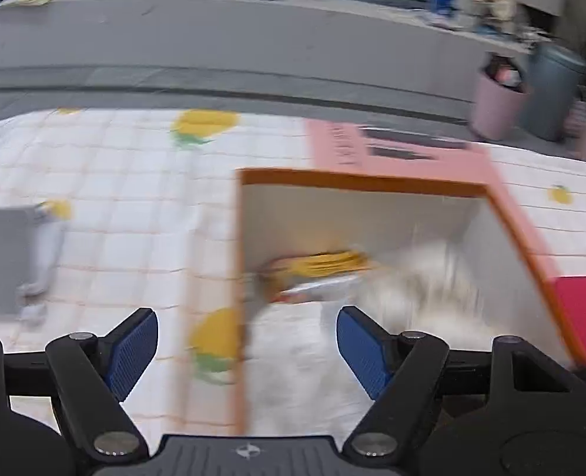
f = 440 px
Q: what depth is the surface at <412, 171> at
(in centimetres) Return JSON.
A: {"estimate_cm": 53.9}
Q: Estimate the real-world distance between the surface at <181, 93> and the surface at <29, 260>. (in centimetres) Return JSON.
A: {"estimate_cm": 129.4}
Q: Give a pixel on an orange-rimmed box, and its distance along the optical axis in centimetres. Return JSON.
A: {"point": [363, 178], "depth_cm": 33.1}
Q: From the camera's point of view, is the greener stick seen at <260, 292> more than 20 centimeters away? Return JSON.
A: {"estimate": null}
